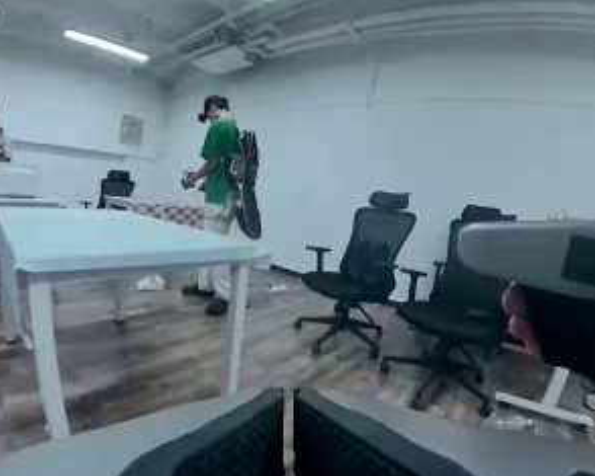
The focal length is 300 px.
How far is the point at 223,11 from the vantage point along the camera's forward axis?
3.484m

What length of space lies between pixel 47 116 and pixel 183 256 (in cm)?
496.8

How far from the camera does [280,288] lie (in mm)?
3227

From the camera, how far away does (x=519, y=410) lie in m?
1.339

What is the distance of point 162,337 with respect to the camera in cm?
176.8

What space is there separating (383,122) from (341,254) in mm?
1507

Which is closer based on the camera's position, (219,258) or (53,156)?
(219,258)

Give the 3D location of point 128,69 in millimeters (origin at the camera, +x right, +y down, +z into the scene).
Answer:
(-3012, -3036, 4640)

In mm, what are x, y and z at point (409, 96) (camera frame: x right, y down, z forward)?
(1168, -1468, 2909)

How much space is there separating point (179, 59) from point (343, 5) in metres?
2.849

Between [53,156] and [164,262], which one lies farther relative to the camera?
[53,156]

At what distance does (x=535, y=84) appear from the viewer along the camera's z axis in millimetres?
2173

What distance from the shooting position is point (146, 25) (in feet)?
12.471

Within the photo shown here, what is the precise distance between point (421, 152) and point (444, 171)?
0.952 feet

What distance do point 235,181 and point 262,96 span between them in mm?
2377

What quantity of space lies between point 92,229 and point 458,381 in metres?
1.897

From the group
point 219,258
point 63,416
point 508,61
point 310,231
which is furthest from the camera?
point 310,231

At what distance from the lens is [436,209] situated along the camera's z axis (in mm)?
2788

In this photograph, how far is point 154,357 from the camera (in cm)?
152.9

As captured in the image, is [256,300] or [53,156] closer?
[256,300]

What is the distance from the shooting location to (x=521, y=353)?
2085 millimetres

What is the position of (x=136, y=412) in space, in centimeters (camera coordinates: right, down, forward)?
(-67.0, 73.3, 108.2)

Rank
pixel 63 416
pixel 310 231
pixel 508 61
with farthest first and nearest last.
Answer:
pixel 310 231 > pixel 508 61 > pixel 63 416
